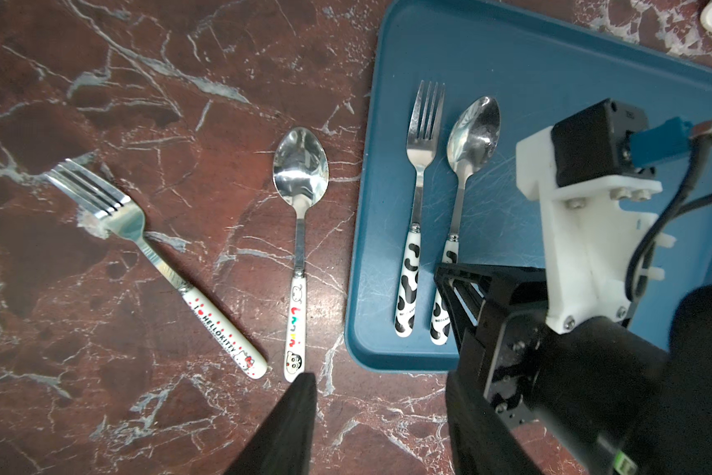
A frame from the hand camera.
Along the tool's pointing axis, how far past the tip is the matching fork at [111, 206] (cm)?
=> 10.5 cm.
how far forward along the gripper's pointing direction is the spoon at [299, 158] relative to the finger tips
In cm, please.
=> 11.5 cm.
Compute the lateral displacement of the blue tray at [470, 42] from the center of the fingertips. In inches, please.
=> Right by 2.6 in.
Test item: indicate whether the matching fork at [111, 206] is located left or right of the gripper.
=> Left.
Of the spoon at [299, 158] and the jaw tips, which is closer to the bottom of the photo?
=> The jaw tips.
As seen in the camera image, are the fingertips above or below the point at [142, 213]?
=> Below.
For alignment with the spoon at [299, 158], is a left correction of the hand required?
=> Yep.
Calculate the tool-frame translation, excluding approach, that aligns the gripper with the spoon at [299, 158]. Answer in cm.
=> Left by 5.2 cm and up by 4.3 cm.
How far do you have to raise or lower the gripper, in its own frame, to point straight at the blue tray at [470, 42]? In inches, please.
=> Up by 4.2 in.
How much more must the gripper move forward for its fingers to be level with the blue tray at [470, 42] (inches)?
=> 6.9 in.
